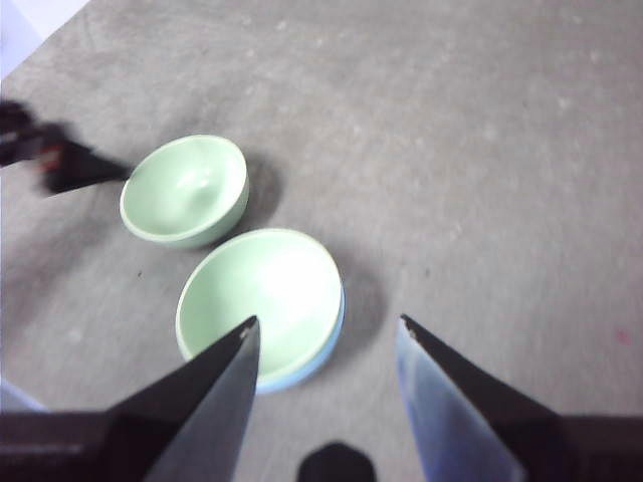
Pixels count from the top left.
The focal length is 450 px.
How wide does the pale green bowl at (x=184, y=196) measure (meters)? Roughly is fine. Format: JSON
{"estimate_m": 0.14}

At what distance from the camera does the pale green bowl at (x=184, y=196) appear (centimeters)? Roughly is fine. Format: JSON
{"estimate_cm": 52}

